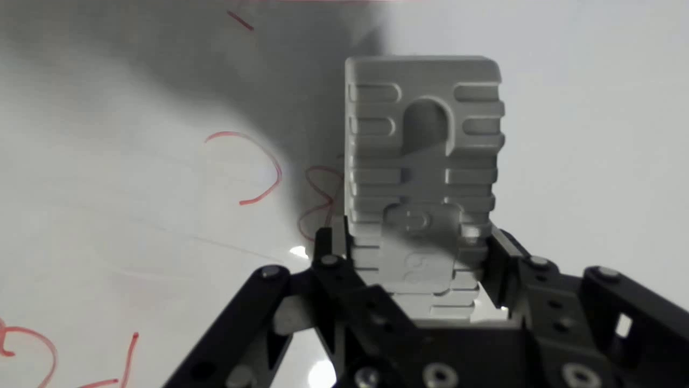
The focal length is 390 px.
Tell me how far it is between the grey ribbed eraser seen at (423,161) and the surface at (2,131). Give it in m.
about 0.190 m
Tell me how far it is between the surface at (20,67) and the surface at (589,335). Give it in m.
about 0.235 m
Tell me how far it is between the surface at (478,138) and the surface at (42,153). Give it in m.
about 0.195 m
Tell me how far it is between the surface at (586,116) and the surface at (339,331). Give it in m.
about 0.219 m
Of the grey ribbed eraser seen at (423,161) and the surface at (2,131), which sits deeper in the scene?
the surface at (2,131)
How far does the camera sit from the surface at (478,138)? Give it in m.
about 0.134 m
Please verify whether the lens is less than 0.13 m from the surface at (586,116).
no
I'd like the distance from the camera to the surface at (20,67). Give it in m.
about 0.175 m
